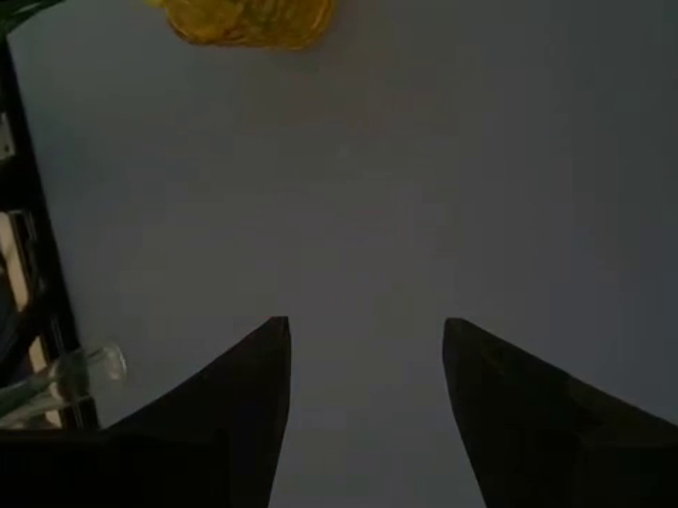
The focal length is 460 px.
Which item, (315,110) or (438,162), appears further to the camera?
(315,110)

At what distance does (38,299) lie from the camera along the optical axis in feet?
1.77

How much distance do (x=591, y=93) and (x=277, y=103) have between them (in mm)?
183

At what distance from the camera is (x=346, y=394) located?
1.055ft

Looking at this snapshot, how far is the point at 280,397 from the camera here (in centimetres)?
8.7

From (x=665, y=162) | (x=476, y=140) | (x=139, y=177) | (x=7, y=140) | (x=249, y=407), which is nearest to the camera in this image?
(x=249, y=407)

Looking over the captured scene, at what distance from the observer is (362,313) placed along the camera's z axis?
0.30m

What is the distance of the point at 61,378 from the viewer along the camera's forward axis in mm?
482

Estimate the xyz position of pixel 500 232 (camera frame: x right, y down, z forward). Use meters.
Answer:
(0.083, -0.011, 0.237)

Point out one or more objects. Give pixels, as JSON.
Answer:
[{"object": "clear glass vessel", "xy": [81, 370]}]

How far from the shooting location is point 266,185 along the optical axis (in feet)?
1.06

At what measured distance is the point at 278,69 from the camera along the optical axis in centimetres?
29.4

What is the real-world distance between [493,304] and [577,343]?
0.04 m

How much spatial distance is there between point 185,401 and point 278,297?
277 mm

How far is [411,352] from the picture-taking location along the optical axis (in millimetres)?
283

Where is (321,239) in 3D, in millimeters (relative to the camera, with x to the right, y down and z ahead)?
(-12, -10, 305)

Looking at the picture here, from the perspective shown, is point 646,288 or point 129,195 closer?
point 646,288

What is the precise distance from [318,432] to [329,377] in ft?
0.17
